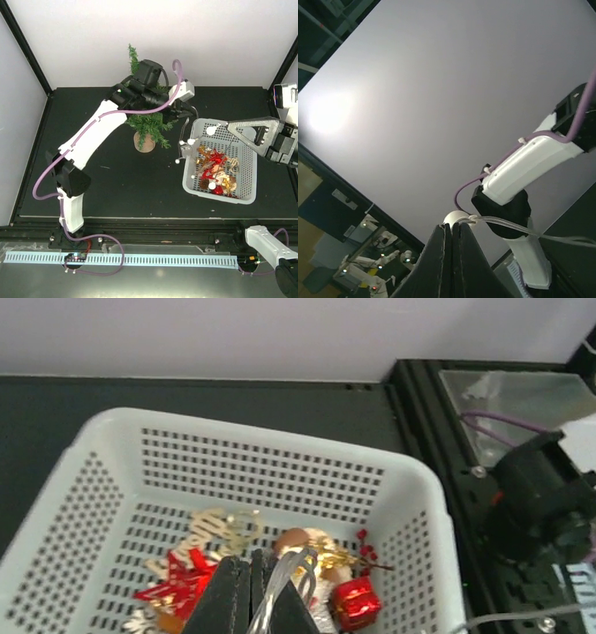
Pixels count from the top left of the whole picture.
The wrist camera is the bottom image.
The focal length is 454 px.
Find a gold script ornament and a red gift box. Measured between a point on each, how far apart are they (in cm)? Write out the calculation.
Gold script ornament: pixel (213, 530), depth ~ 48.1 cm
Red gift box: pixel (355, 602), depth ~ 40.7 cm
Gap across the image ~ 14.2 cm
Depth gap = 48.1 - 40.7 = 7.4 cm
Total distance = sqrt(gap across the image**2 + depth gap**2) = sqrt(14.2**2 + 7.4**2) = 16.0 cm
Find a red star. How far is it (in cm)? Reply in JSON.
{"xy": [177, 580], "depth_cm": 43.8}
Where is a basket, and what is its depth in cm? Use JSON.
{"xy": [89, 491], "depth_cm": 43.3}
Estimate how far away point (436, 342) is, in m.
0.686
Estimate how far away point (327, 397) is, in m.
0.645
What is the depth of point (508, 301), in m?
0.635
